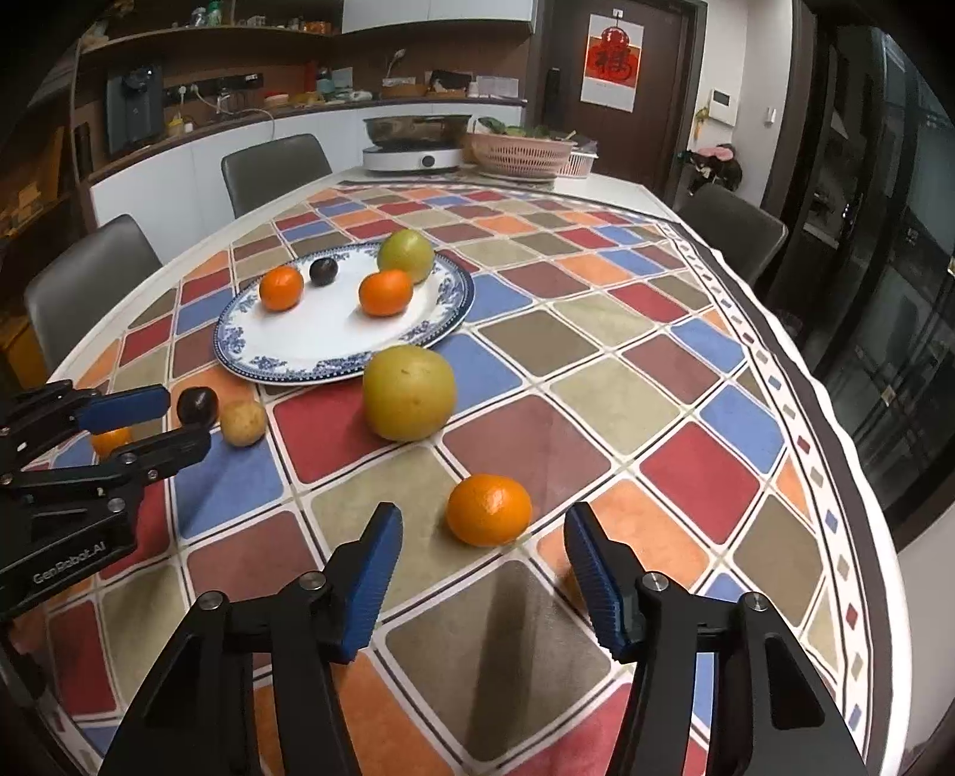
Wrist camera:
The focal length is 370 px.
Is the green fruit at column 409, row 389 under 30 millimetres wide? no
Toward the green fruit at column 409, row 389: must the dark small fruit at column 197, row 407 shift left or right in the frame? right
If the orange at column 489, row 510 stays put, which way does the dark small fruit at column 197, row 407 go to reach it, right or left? right
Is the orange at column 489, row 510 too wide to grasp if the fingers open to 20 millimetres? yes
